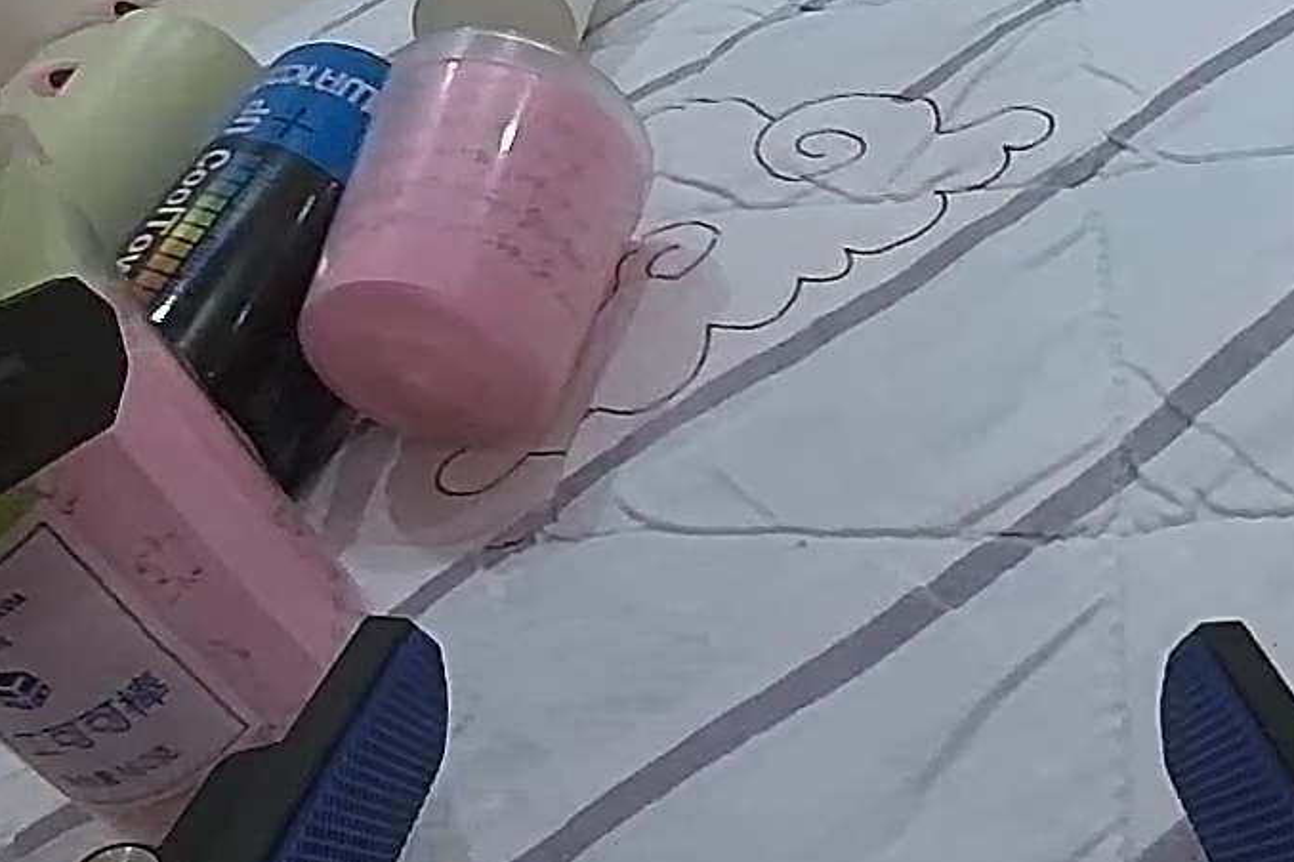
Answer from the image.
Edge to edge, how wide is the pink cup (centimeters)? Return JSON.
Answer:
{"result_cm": 5.7}
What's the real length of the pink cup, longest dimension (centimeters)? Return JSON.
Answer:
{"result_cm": 8.3}
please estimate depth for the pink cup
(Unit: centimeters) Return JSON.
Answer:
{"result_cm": 21.7}
